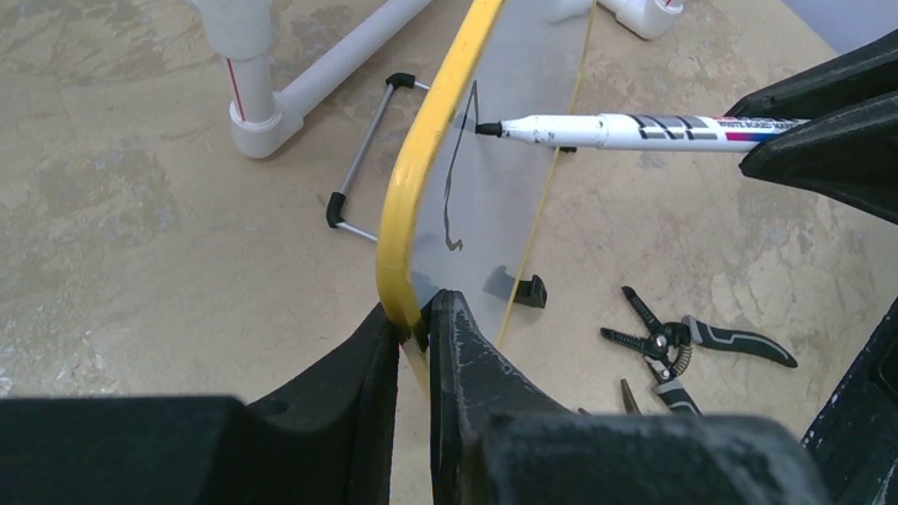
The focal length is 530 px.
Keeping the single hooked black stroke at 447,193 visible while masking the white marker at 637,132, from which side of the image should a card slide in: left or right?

right

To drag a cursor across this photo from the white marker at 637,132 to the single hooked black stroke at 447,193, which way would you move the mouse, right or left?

left

